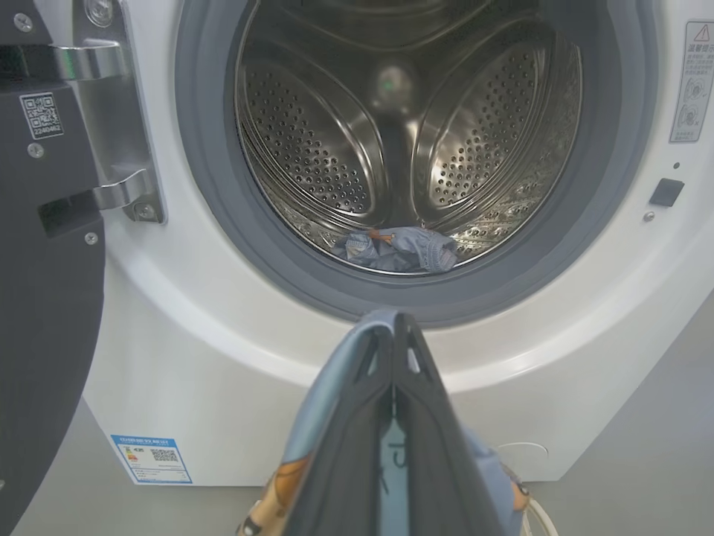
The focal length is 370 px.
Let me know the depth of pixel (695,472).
546 mm

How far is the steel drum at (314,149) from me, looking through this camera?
619 mm

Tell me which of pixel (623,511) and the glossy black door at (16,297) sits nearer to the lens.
the glossy black door at (16,297)

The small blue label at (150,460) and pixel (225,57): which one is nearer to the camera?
pixel (225,57)

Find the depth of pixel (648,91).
230 mm

